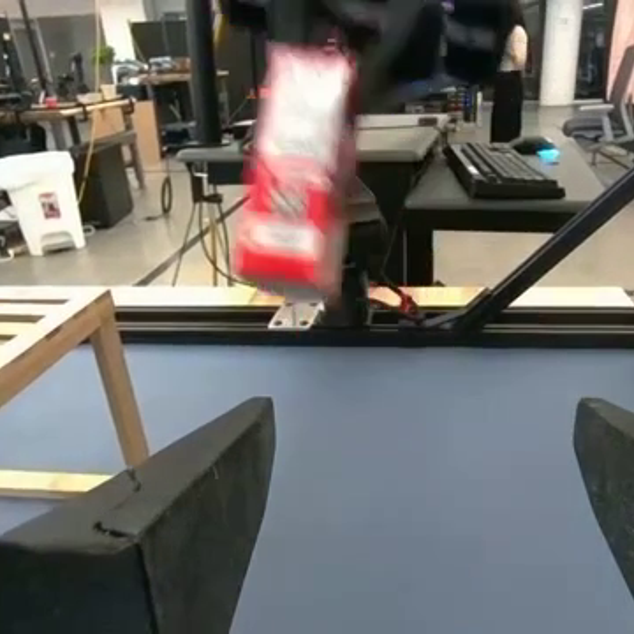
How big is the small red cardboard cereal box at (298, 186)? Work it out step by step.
Actual span ≈ 12.9 cm
Endpoints: (284, 295), (316, 50)
Span in the image = √((316 - 284)² + (295 - 50)²) = 247 px
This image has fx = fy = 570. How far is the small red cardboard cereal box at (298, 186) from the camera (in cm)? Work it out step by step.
Depth = focal length × actual span / span in the image = 570 × 12.9 / 247 = 29.8 cm
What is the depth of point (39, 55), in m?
4.357
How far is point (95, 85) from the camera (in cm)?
479.7
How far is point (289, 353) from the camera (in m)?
0.634
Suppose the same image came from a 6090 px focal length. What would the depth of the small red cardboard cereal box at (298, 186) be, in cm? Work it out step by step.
Depth = focal length × actual span / span in the image = 6090 × 12.9 / 247 = 318.1 cm
